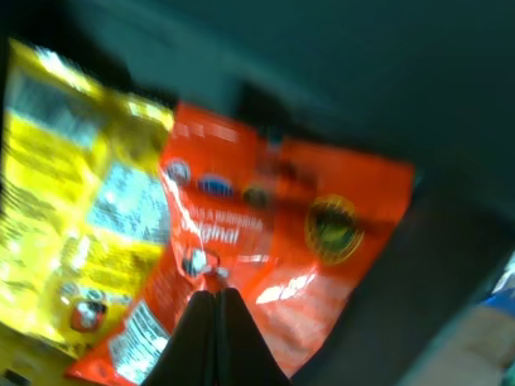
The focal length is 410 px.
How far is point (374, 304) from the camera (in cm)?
16.9
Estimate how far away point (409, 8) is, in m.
0.112
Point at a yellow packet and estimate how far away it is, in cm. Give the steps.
Position in the image: (52, 266)
Edge pixels: (33, 335), (104, 88)
Span in the image = √((104 − 33)² + (335 − 88)²) = 257 px
Physical span ≈ 12.2 cm
Distance = focal length × physical span ÷ span in the image = 410 × 12.2 ÷ 257 = 19.5 cm
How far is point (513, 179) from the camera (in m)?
0.117
